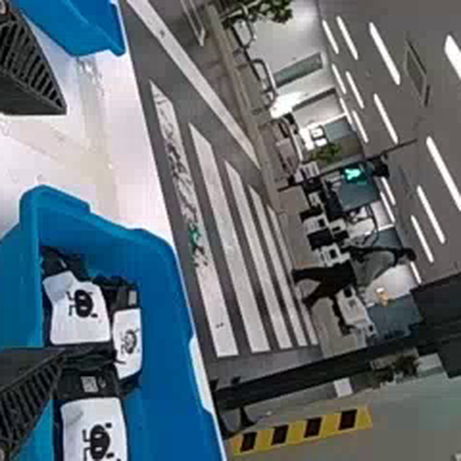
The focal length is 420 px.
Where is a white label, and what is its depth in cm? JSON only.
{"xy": [79, 321], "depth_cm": 34.7}
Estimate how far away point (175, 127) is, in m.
3.600
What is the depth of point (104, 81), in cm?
70.6
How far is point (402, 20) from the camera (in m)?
5.358
